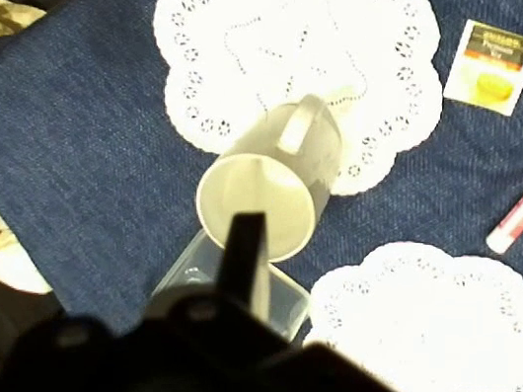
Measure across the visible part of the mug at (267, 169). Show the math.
Real size: about 8.5 cm
Edges: (238, 140), (317, 220)
Size in the image = sqrt((317 - 238)^2 + (220 - 140)^2) = 112 px
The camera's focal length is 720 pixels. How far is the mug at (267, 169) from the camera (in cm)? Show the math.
Depth = focal length * real size / size in the image = 720 * 8.5 / 112 = 54.6 cm
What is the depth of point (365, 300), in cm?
67.6
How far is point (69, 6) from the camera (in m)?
0.62
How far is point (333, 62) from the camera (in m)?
0.59
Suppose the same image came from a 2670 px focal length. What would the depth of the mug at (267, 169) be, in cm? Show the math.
Depth = focal length * real size / size in the image = 2670 * 8.5 / 112 = 202.6 cm
